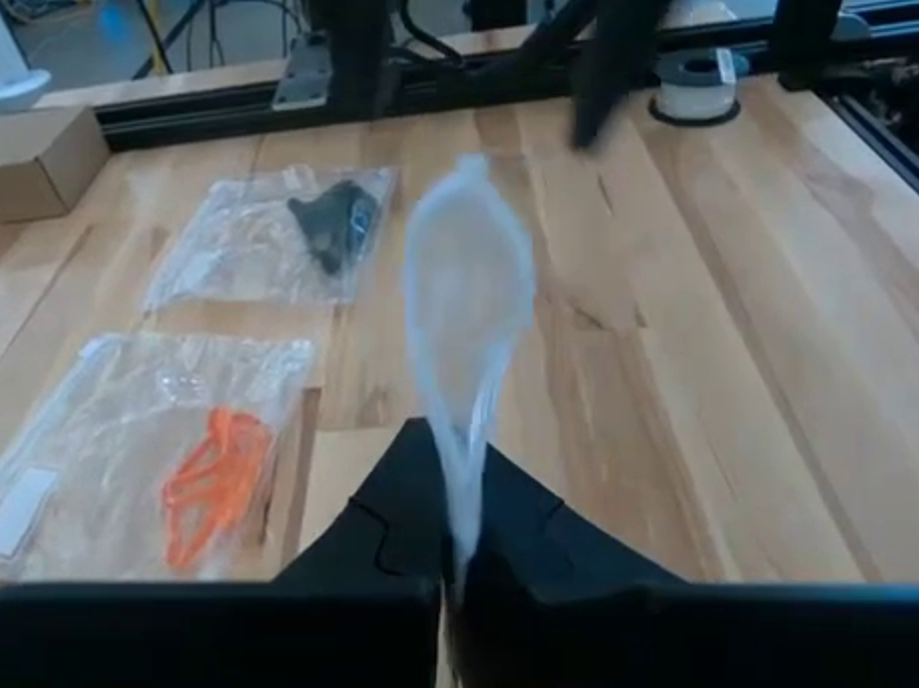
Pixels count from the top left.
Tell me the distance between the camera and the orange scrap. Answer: 12.2 inches.
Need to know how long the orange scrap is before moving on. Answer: 3.1 inches.
